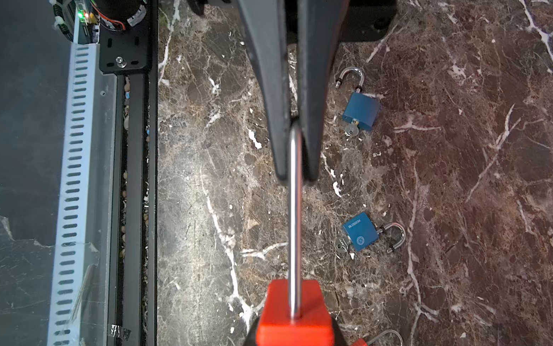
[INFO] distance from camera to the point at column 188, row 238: 31.9 cm.
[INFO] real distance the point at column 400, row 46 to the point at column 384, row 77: 6.0 cm.
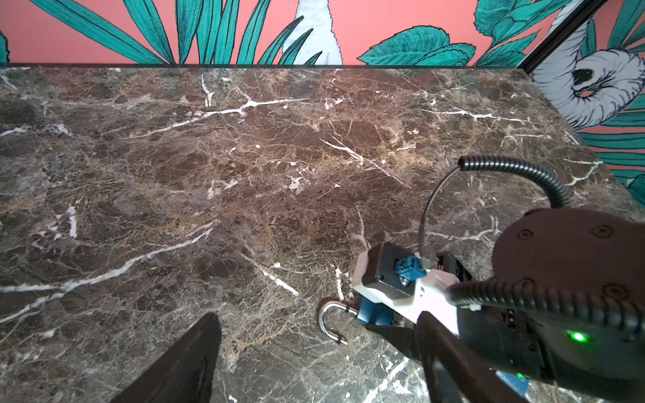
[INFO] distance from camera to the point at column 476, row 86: 54.7 cm.
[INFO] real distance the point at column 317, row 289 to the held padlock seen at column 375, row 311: 7.1 cm.
